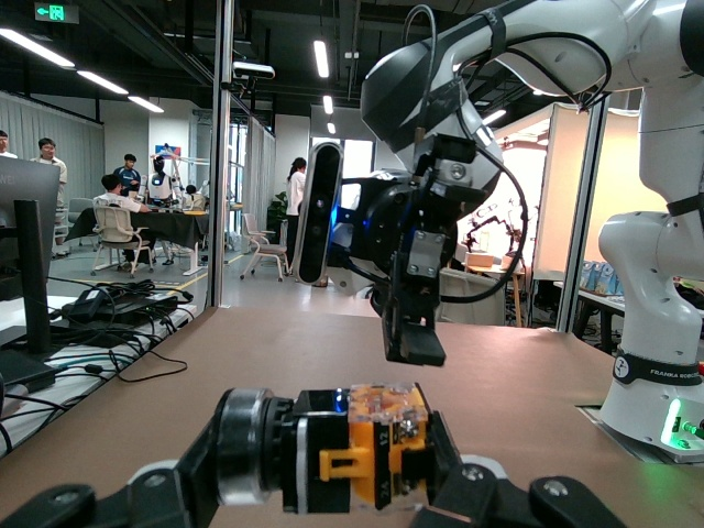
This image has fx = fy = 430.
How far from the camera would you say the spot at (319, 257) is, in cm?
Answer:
34.7
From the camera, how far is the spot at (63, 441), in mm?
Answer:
618
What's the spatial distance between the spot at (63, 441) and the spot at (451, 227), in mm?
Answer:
641
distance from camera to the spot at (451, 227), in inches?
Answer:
13.7
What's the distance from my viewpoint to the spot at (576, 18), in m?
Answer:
0.426
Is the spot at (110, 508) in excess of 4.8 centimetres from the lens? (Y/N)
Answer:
Y
